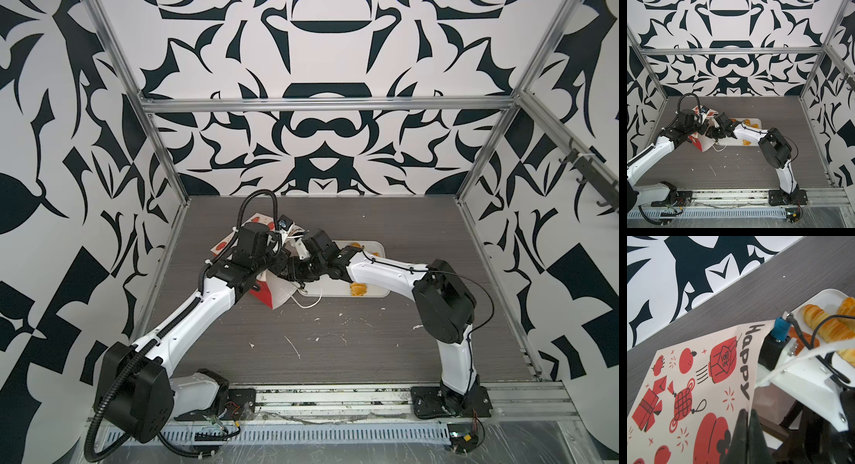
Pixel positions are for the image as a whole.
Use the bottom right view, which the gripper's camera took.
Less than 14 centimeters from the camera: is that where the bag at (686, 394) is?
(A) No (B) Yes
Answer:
A
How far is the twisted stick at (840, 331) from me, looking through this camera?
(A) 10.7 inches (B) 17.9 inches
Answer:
A
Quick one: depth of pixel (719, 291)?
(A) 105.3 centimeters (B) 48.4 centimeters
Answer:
B
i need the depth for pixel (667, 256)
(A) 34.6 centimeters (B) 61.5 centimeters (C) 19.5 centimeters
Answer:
A
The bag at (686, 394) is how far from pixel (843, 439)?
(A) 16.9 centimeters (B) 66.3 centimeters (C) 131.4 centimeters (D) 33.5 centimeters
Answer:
A
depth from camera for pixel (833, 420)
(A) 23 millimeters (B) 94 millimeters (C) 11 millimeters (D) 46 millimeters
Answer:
B
